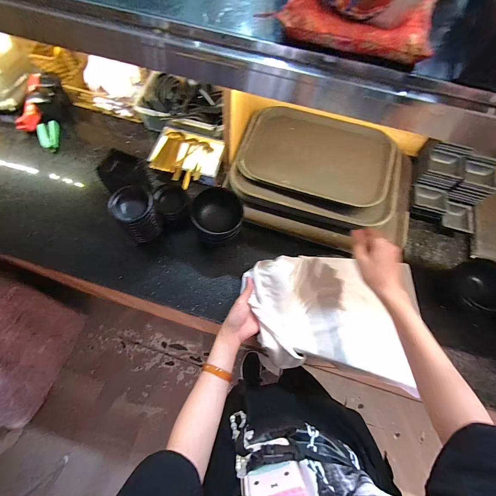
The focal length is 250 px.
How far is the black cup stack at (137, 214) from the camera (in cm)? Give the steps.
Opposite edges: (118, 189), (159, 236)
Actual span ≈ 13.5 cm
Span in pixels = √((159 − 118)² + (236 − 189)²) = 62 px
Depth = focal length × actual span / span in pixels = 250 × 13.5 / 62 = 54.4 cm
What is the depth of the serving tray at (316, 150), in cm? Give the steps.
Opposite edges: (242, 136), (392, 173)
Actual span ≈ 38.9 cm
Span in pixels = √((392 − 242)² + (173 − 136)²) = 154 px
Depth = focal length × actual span / span in pixels = 250 × 38.9 / 154 = 63.1 cm
